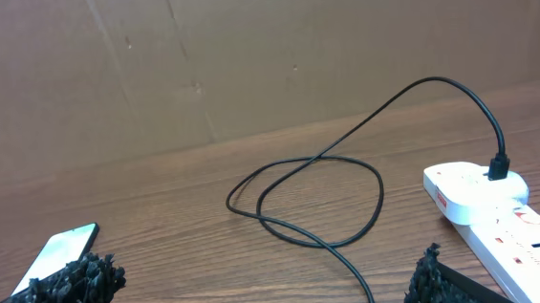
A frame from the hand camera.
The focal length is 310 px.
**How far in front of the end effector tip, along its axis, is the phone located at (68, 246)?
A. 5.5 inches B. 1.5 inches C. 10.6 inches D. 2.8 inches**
C. 10.6 inches

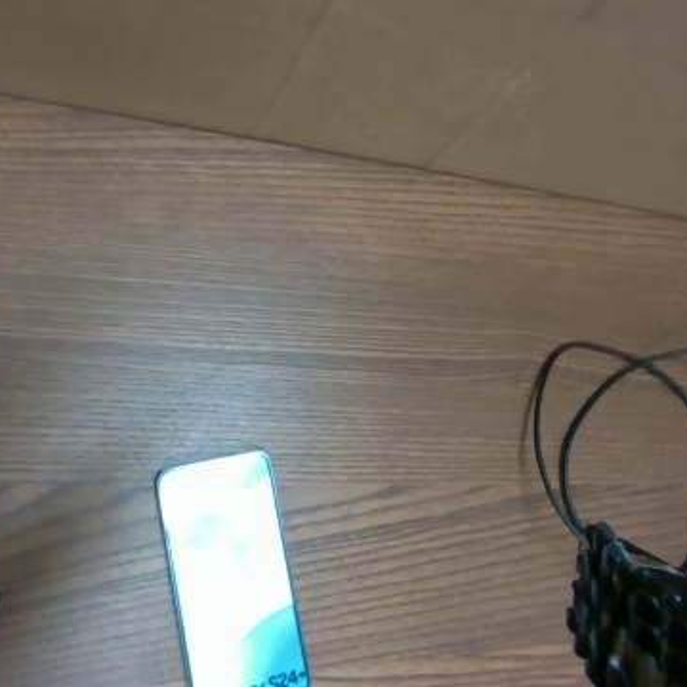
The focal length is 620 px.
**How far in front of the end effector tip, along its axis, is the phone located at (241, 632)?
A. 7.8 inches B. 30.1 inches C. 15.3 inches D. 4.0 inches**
A. 7.8 inches

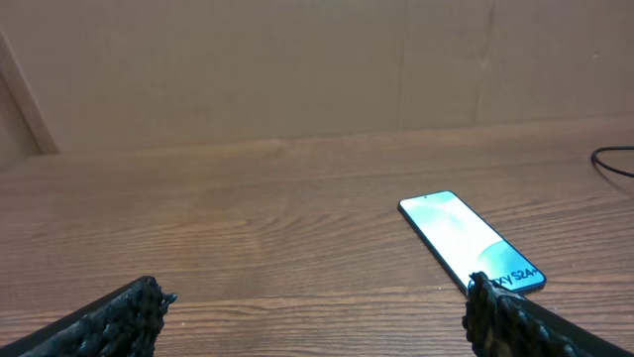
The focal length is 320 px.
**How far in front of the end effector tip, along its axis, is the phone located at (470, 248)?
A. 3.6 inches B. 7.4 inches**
B. 7.4 inches

